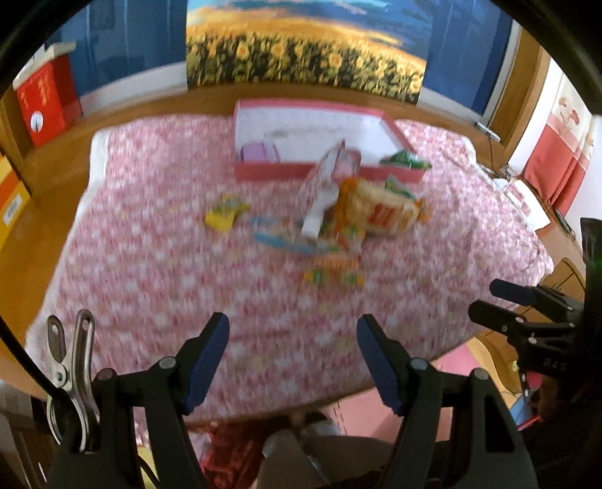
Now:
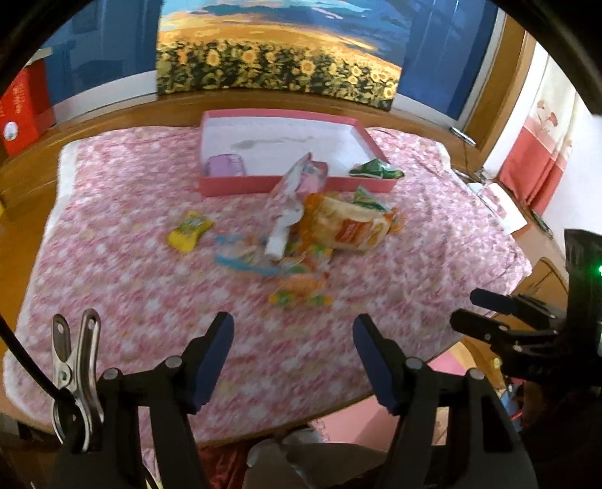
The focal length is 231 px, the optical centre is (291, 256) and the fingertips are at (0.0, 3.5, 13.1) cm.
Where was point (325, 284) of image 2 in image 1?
[358, 265]
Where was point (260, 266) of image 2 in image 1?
[296, 246]
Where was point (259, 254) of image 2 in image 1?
[294, 234]
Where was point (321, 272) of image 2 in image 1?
[354, 253]
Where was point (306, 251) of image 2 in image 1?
[341, 232]
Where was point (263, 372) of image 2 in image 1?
[296, 346]
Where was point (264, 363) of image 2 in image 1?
[298, 337]
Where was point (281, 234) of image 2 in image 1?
[317, 216]
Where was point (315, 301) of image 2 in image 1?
[348, 280]
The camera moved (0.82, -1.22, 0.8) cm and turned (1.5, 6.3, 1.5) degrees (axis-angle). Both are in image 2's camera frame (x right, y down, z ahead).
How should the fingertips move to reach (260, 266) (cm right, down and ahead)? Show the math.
Same point in image 1: (296, 246)
Lens distortion: small
Corrected for the turn = (296, 246) rotated by (-1.5, -6.3, -1.5) degrees = (270, 252)
Parallax in y = 252 - 266 = -14 px
Pixels from centre = 252 - 256 = -4 px
Depth = (focal length × move down - pixels from centre × move ahead) / parallax = (231 × (-1.22) - (-4) × 0.8) / (-14) = (-281.82 - (-3.2)) / (-14) = -278.62 / (-14) = 19.9 cm
Right of the camera = (x - centre x) × depth / focal length = (260 - 291) × 19.9 / 231 = -2.7 cm
Down from the camera = (y - centre y) × depth / focal length = (266 - 256) × 19.9 / 231 = 0.9 cm
Offset = (right, down, depth) - fingertips = (-2.7, 0.9, 19.9) - (0.0, 3.5, 13.1) = (-2.7, -2.6, 6.8) cm
If I closed now, would that point be between the fingertips? no
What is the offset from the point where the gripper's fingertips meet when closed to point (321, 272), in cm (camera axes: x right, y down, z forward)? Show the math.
Same point in image 1: (354, 253)
Lens distortion: small
Corrected for the turn = (354, 253) rotated by (-1.5, -6.3, -1.5) degrees = (327, 258)
Parallax in y = 258 - 272 = -14 px
Pixels from centre = 258 - 256 = 2 px
Depth = (focal length × move down - pixels from centre × move ahead) / parallax = (231 × (-1.22) - 2 × 0.8) / (-14) = (-281.82 - 1.6) / (-14) = -283.42 / (-14) = 20.2 cm
Right of the camera = (x - centre x) × depth / focal length = (321 - 291) × 20.2 / 231 = 2.6 cm
Down from the camera = (y - centre y) × depth / focal length = (272 - 256) × 20.2 / 231 = 1.4 cm
Offset = (right, down, depth) - fingertips = (2.6, 1.4, 20.2) - (0.0, 3.5, 13.1) = (2.6, -2.1, 7.1) cm
If I closed now, would that point be between the fingertips? no
